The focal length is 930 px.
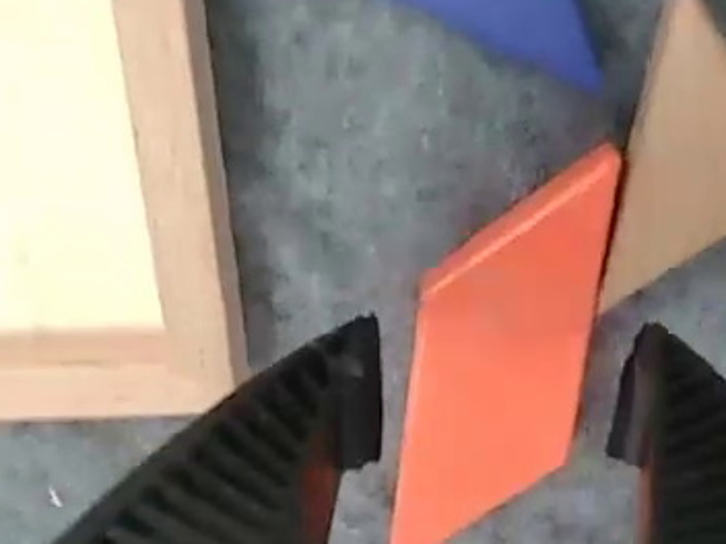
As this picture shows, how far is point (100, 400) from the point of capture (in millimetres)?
148

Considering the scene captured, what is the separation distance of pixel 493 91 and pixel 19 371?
0.270ft

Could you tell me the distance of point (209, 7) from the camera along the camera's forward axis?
131 millimetres

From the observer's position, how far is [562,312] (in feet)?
0.451

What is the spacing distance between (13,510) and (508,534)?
0.277ft

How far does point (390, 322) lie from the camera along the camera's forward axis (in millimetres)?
149

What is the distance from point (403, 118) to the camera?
135mm

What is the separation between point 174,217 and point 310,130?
23 millimetres

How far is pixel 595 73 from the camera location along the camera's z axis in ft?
0.395

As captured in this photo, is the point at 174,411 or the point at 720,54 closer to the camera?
the point at 720,54

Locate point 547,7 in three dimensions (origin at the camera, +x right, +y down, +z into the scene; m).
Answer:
(0.024, -0.034, 0.118)

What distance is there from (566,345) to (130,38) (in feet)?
0.248

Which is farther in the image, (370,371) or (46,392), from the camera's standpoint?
(46,392)

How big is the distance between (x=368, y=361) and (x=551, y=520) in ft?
0.199

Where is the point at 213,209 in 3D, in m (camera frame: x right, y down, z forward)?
(-0.021, -0.009, 0.134)

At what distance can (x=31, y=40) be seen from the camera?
0.428 feet

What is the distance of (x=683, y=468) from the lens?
3.85 inches

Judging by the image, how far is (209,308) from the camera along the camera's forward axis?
14.0 cm

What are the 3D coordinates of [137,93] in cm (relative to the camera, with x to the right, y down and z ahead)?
(-3.0, -2.4, 12.8)

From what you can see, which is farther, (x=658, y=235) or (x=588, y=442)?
(x=588, y=442)

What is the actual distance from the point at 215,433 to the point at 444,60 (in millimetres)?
61
